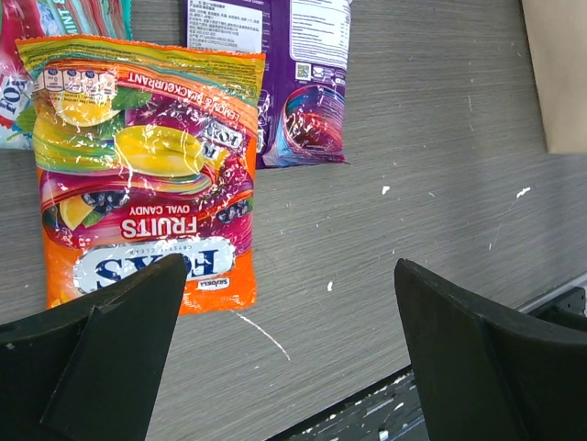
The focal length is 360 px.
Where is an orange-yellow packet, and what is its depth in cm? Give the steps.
Pixel: (143, 126)
Edges: (38, 171), (253, 179)
Size in the image = √((253 − 38)² + (179 − 171)²) = 215 px
Physical size ≈ 12.4 cm
Depth = focal length × physical size / size in the image = 360 × 12.4 / 215 = 20.8 cm
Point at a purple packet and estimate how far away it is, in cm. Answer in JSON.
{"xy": [310, 29], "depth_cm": 26.1}
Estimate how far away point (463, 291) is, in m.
0.104
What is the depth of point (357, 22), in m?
0.315
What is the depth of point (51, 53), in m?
0.184
